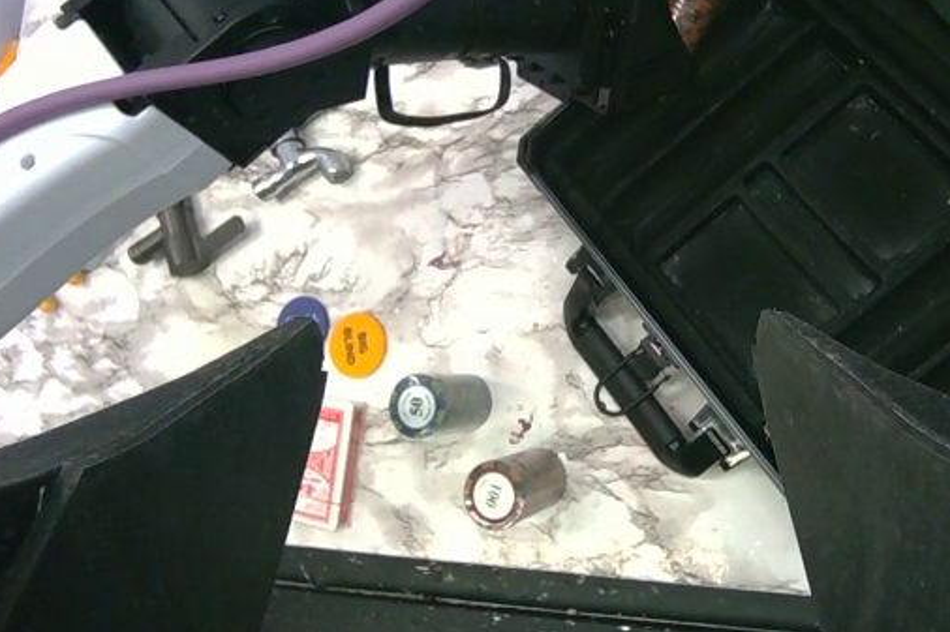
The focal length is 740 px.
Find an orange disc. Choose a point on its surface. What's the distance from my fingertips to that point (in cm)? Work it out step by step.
Where the fingertips would meet: pixel (538, 334), depth ≈ 14.9 cm
Orange disc: pixel (359, 336), depth ≈ 55.6 cm
Ahead = object depth − fingertip depth = 55.6 − 14.9 = 40.7 cm
Right of the fingertips ≈ -15.1 cm
Down from the fingertips ≈ 5.5 cm
Straight-line distance = √(ahead² + right² + down²) = √(40.7² + (-15.1)² + 5.5²) = 43.8 cm
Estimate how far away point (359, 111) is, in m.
0.596
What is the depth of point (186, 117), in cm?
25.5
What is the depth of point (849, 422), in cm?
9.9
